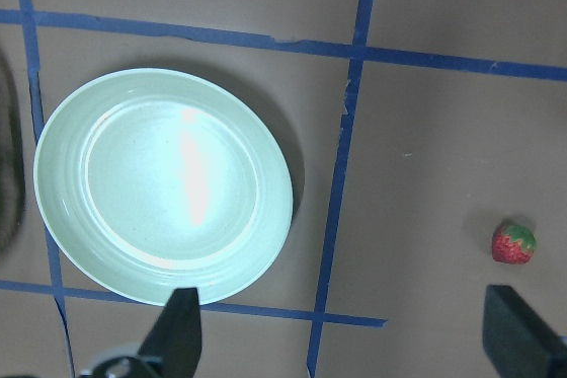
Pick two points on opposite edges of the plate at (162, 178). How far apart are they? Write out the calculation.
Actual size ≈ 19.4 cm
Opposite edges: (36, 189), (290, 183)
Size in pixels = √((290 - 36)² + (189 - 183)²) = 254 px
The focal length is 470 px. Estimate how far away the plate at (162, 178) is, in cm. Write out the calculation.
Depth = focal length × actual size / size in pixels = 470 × 19.4 / 254 = 35.9 cm
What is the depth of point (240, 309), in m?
0.43
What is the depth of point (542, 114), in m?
0.36
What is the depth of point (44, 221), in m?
0.40
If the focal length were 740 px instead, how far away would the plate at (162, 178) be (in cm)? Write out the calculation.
Depth = focal length × actual size / size in pixels = 740 × 19.4 / 254 = 56.5 cm
